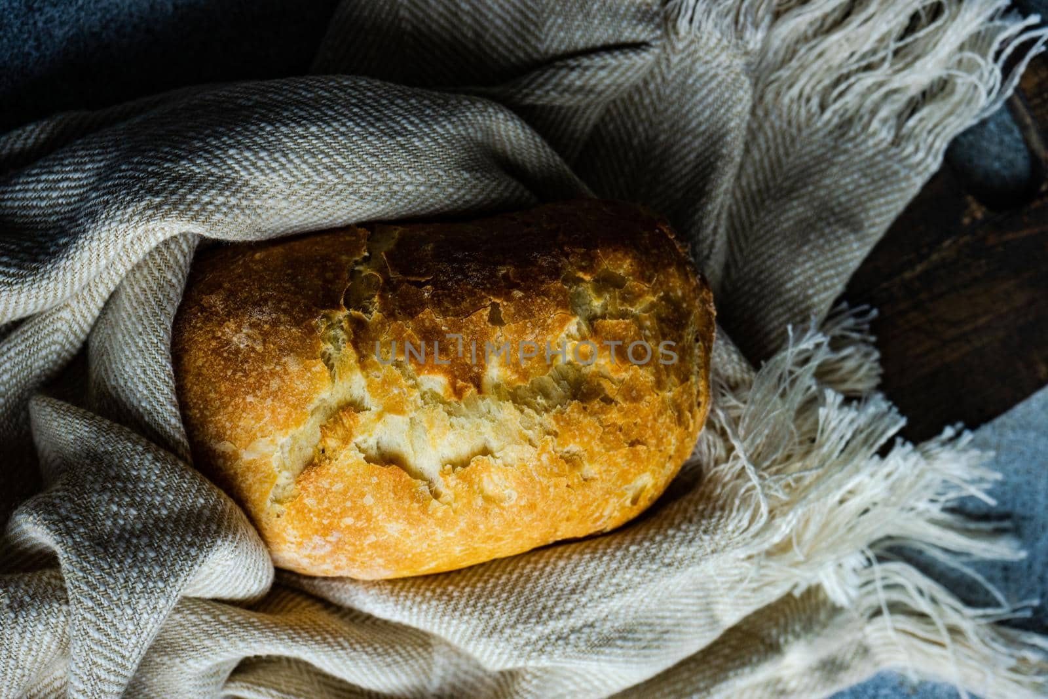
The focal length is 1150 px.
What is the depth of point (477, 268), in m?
0.455
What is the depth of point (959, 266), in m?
0.591
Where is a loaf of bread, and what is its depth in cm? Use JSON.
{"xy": [445, 384], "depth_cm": 44.9}
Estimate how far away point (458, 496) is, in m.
0.457
